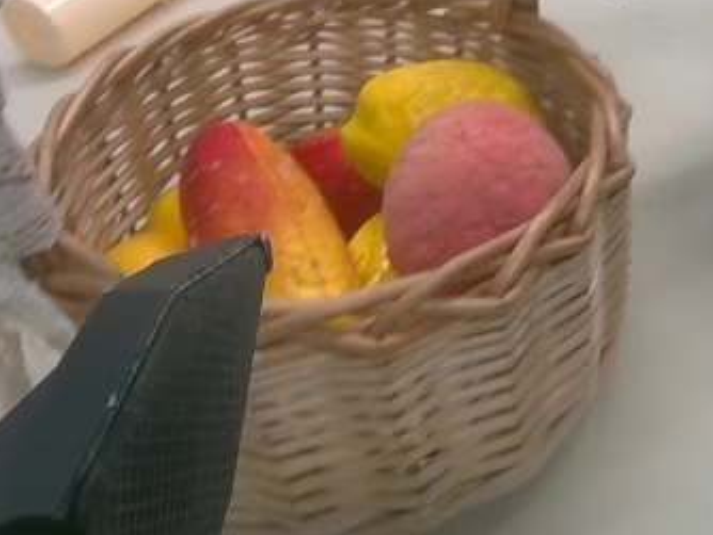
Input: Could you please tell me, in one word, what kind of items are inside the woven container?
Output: Fruit
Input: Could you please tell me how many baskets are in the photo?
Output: There is one basket.
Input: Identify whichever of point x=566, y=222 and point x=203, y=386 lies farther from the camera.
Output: point x=566, y=222
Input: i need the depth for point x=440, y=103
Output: 267 mm
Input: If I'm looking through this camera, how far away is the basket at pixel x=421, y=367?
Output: 203 mm
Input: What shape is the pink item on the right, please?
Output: Round, like a ball
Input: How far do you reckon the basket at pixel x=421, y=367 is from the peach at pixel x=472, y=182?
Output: 58 mm
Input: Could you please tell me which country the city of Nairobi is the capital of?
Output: Kenya
